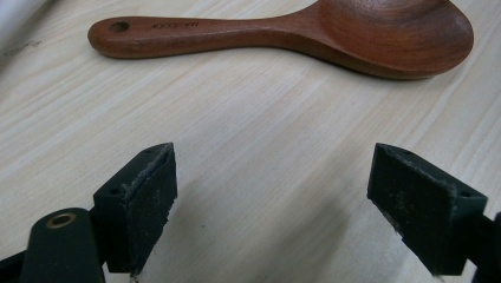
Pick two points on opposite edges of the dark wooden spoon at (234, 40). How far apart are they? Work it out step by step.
Real span ≈ 21.1 cm
Edge pixels: (89, 40), (473, 40)
Span in the image = 473 - 89 = 384 px
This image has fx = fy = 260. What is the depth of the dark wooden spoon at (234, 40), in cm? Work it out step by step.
Distance = focal length × real span / span in the image = 260 × 21.1 / 384 = 14.3 cm
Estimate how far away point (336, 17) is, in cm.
15.2
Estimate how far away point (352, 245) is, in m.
0.11
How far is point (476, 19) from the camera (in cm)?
17.6
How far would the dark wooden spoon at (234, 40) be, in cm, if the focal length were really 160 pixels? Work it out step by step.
Distance = focal length × real span / span in the image = 160 × 21.1 / 384 = 8.8 cm
